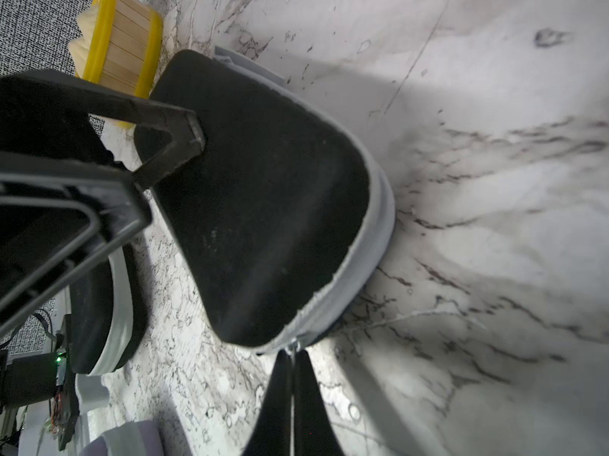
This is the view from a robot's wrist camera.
depth from camera for the surface at (x=406, y=250)
(in millimeters)
92
depth of the surface at (x=293, y=232)
(in millimeters)
80
Checking: how far is the surface at (x=6, y=35) from my camera right now in millimeters?
419
So is the surface at (x=118, y=117) further from the camera than 56 millimeters, would you say? True or false?
true
What's the as-the-crow-flies distance from the surface at (x=293, y=232) to the surface at (x=526, y=401) in millimeters?
73
What distance is the surface at (x=521, y=266) from the camera at in millimeters?
73
depth of the surface at (x=280, y=333)
(in millimeters)
89
what is distance of the surface at (x=526, y=401) to the camera
(in millimeters)
69
